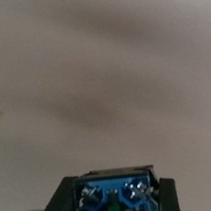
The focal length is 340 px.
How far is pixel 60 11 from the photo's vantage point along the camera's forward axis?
320mm

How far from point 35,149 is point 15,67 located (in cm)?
9.3

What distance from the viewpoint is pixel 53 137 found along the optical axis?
14.57 inches

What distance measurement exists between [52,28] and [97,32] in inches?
1.72

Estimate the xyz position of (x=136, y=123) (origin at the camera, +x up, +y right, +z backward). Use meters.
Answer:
(-0.019, 0.033, -0.355)

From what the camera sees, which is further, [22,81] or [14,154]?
[14,154]

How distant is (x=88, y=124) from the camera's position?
0.360 m

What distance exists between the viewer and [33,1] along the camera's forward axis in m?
0.319

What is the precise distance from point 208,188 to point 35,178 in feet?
0.633

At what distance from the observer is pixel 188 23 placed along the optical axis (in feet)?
1.021

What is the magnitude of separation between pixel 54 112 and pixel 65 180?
8.03 inches

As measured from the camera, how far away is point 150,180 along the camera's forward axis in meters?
0.152

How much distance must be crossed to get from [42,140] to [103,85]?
3.58 inches

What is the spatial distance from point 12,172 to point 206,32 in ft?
0.845

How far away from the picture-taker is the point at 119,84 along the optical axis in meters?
0.341

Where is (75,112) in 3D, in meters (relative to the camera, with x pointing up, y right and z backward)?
(-0.007, -0.031, -0.357)

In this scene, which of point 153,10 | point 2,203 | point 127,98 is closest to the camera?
point 153,10

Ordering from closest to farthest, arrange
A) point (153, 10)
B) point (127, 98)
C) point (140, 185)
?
point (140, 185) → point (153, 10) → point (127, 98)

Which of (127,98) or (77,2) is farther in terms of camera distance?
(127,98)

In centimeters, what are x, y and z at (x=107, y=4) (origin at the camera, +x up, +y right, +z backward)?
(9.5, 0.3, -31.3)

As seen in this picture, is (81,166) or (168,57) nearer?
(168,57)

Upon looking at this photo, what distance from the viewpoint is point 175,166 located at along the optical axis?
369mm

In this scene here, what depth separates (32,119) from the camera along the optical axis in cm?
36.4
